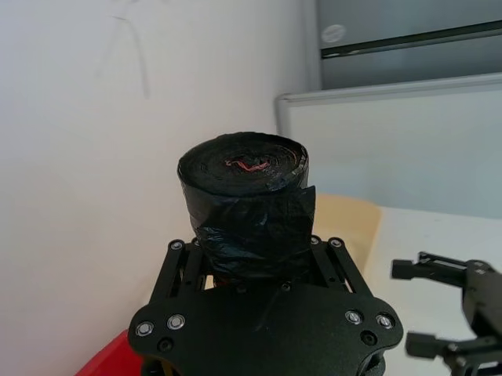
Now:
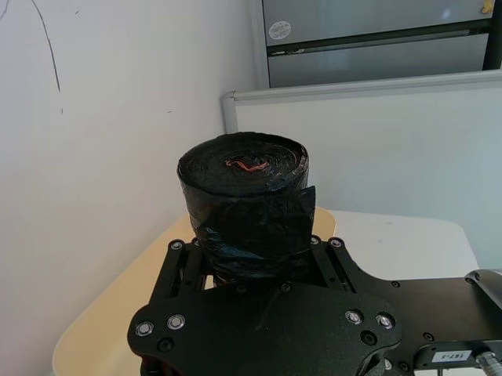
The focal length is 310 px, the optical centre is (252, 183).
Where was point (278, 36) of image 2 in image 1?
[331, 39]
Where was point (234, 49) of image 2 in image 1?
[289, 55]
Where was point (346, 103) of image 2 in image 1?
[396, 102]
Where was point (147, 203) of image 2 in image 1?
hidden
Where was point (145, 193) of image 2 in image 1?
hidden
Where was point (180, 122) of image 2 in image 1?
[240, 123]
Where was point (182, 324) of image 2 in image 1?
on the gripper
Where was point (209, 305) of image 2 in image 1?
on the gripper
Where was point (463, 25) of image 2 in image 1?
out of view
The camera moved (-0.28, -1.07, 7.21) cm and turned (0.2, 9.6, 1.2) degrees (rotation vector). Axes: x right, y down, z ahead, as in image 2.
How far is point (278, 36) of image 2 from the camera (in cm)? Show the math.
In image 1: (331, 39)
Lens distortion: small
Corrected for the turn = (331, 39) rotated by (-0.2, -9.6, -1.2) degrees = (274, 43)
Disparity in y = 43 - 36 = 7 px, too small to triangulate
Depth ≈ 93.3 cm
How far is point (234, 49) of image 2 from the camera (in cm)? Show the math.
In image 1: (289, 55)
Lens distortion: small
Corrected for the turn = (289, 55) rotated by (-0.2, -9.6, -1.2) degrees = (234, 57)
Disparity in y = 57 - 49 = 8 px, too small to triangulate
Depth ≈ 78.1 cm
